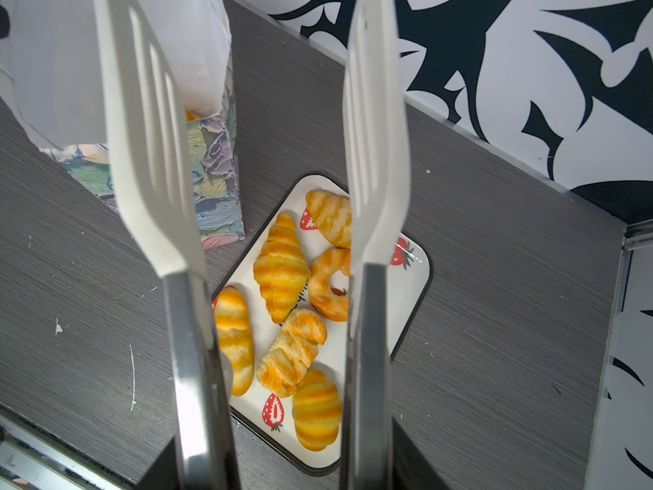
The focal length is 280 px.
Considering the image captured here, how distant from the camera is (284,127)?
19.62 inches

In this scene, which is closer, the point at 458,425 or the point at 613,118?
the point at 458,425

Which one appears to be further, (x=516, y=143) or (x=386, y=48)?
(x=516, y=143)

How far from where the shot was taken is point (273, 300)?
1.277 feet

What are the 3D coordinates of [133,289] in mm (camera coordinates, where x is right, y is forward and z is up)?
(-280, 374, -60)

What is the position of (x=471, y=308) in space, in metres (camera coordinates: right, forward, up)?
(0.234, 0.500, -0.100)

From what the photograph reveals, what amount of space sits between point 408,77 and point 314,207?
0.335 meters

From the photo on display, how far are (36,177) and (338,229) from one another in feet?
1.520

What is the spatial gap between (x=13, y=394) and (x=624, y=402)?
943 millimetres

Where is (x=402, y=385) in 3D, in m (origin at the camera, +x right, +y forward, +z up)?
(0.110, 0.440, -0.199)

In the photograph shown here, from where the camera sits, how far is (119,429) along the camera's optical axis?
0.331 metres

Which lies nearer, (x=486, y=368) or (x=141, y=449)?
(x=141, y=449)

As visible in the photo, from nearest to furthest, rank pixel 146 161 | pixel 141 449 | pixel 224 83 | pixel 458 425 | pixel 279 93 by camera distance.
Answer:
pixel 146 161, pixel 224 83, pixel 141 449, pixel 458 425, pixel 279 93

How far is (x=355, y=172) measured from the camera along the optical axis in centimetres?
8.7

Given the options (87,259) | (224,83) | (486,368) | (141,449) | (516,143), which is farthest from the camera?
(516,143)

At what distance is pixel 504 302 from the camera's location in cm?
51.9

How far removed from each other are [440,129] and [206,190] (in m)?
0.490

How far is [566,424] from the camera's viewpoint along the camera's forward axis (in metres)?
0.492

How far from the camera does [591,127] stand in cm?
53.1

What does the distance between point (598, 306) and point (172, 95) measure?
0.726 metres

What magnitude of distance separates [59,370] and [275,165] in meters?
0.413

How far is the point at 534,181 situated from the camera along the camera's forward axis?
605 millimetres

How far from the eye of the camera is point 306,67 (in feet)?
1.781
